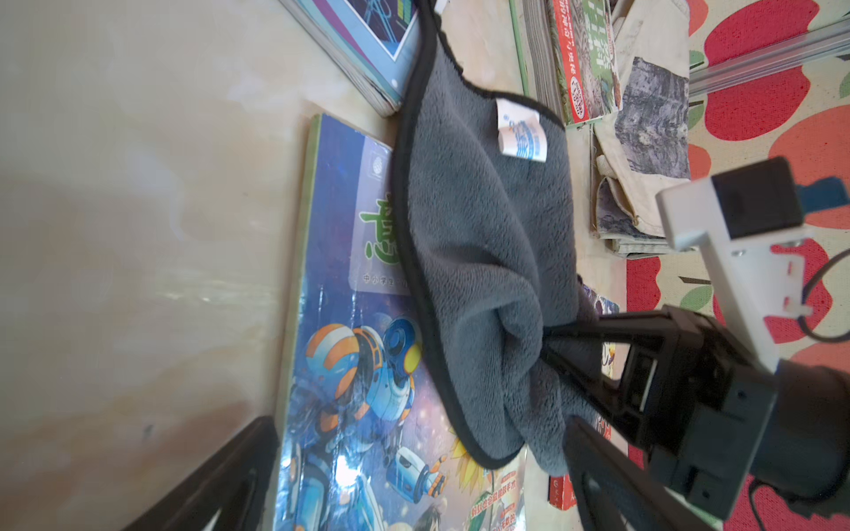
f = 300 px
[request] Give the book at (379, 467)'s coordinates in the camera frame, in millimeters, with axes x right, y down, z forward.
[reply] (-18, 86, 132)
